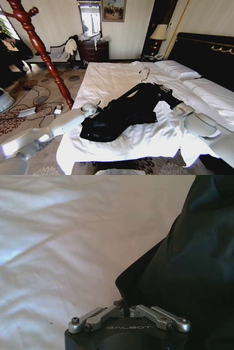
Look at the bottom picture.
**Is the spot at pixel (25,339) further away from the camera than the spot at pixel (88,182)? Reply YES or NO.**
NO.

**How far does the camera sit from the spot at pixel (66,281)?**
Around 9.7 in.

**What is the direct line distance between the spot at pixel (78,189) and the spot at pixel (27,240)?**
Around 7.0 in.

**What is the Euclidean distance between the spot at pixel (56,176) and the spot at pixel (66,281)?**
Around 12.4 in.

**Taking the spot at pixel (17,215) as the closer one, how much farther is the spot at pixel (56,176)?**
Around 3.4 in.

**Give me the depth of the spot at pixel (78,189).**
Around 15.3 in.

